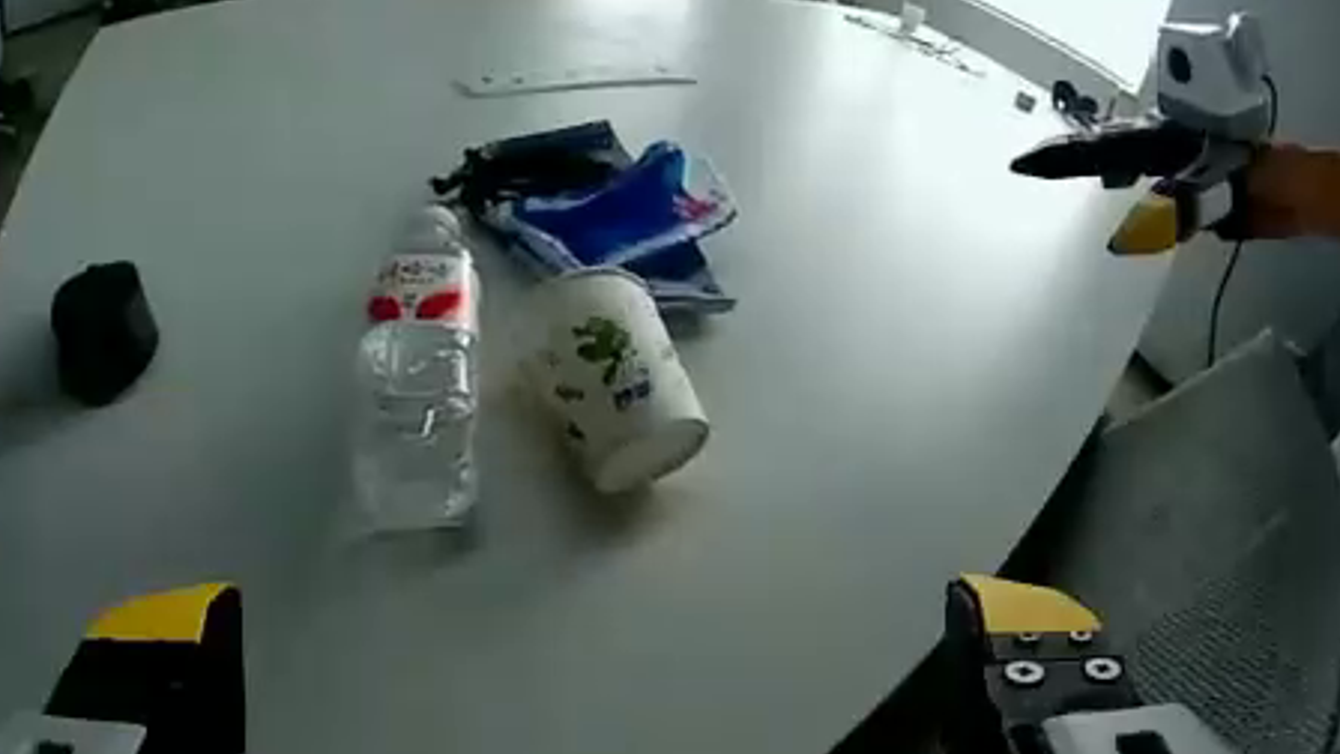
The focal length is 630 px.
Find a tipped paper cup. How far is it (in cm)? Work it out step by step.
Pixel: (614, 384)
Endpoints: (563, 277), (657, 481)
Size in pixels = √((657 - 563)² + (481 - 277)²) = 225 px
Real size ≈ 9.6 cm
Depth = focal length · real size / size in pixels = 630 · 9.6 / 225 = 26.9 cm
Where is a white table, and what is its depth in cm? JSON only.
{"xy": [821, 175], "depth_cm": 56.6}
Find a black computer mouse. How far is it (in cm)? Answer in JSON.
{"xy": [103, 330], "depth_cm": 24.8}
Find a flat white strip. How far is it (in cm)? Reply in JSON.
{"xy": [572, 76], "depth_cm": 66.0}
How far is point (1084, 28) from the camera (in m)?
1.672
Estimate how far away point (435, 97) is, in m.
0.567
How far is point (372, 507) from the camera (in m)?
0.235
